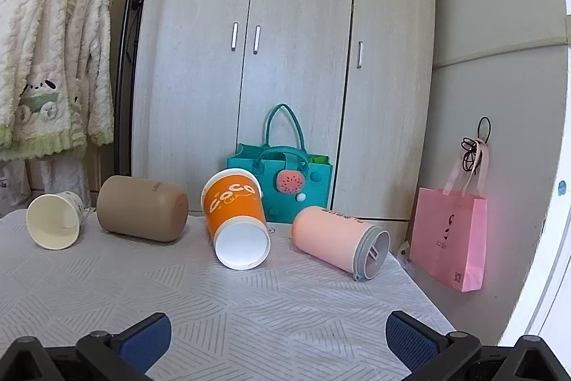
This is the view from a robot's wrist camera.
(1) Is the tan cup @ (x=137, y=207)'s pixel column index in the image lower than the grey lid's?
a) yes
b) no
Solution: a
(2) If the image were rotated by 180 degrees, would the grey lid lie to the right or left of the orange cup @ (x=232, y=205)?
a) left
b) right
Solution: a
